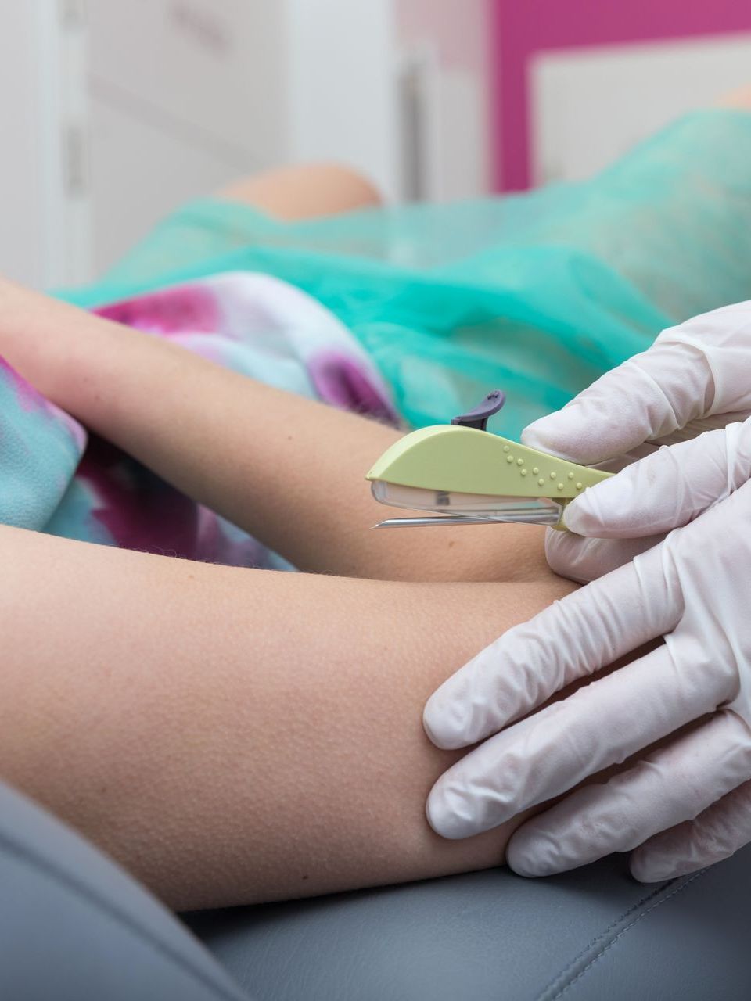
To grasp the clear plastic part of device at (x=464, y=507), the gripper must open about 0.008 m.
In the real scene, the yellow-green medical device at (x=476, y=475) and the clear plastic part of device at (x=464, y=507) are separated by 0.010 m, point to point.
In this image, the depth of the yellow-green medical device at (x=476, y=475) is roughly 0.437 m.
